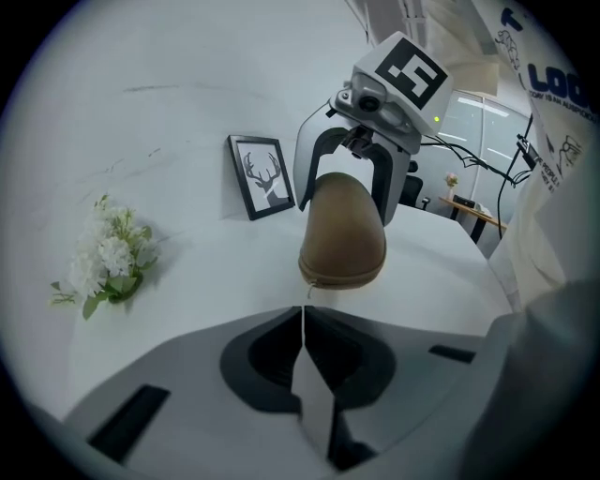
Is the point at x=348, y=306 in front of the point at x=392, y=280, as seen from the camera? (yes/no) Yes
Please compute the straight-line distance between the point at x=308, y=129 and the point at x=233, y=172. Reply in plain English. Around 27.6 centimetres, point to point.
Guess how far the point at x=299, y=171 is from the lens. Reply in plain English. 12.8 centimetres from the camera.
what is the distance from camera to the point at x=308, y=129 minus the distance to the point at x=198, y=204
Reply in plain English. Estimated -16.5 centimetres.
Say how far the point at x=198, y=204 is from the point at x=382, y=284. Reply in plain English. Close to 38.1 centimetres.
